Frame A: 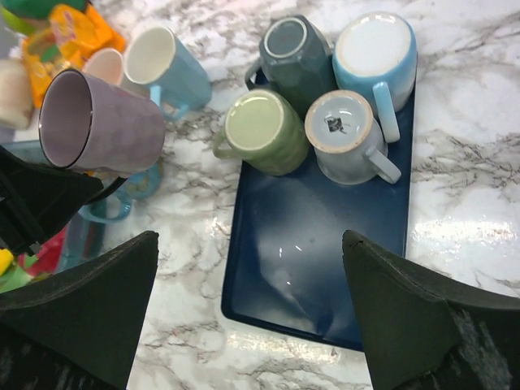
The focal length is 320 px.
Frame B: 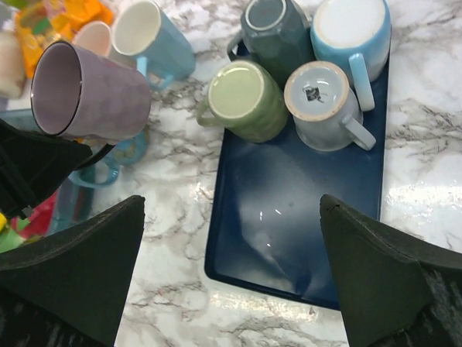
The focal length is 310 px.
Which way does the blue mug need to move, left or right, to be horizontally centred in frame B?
left
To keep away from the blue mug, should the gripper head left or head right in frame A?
left
